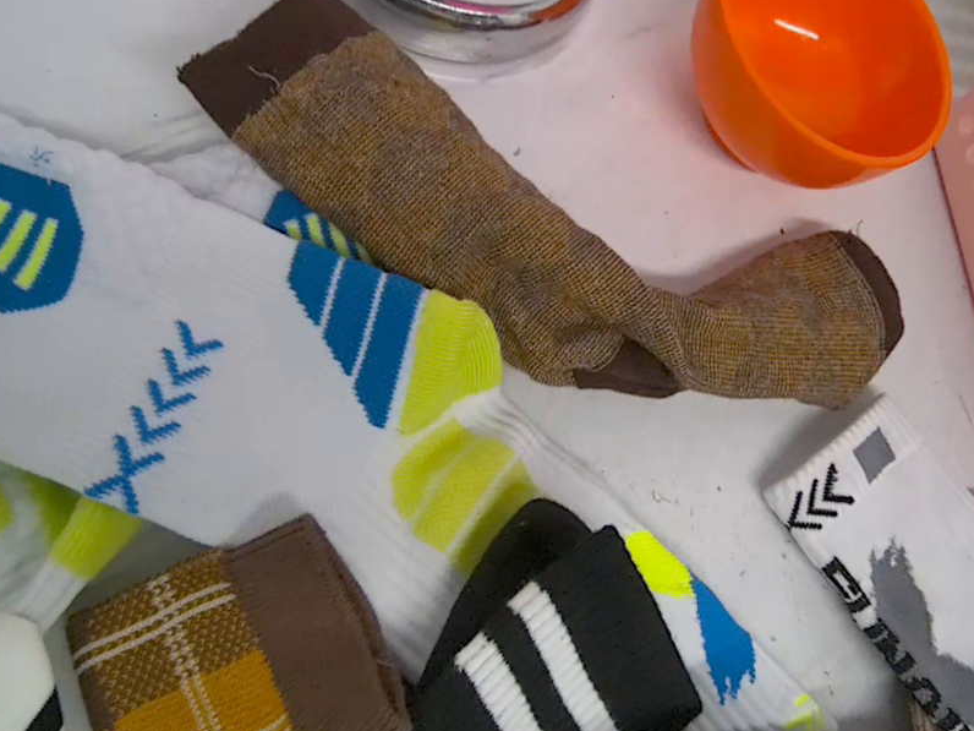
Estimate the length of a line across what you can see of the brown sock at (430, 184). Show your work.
Real size ≈ 25.9 cm
Edge pixels: (181, 69), (863, 386)
Apparent size = sqrt((863 - 181)^2 + (386 - 69)^2) = 752 px
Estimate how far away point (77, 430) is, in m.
0.203
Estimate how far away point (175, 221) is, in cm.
23.4
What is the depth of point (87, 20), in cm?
26.5
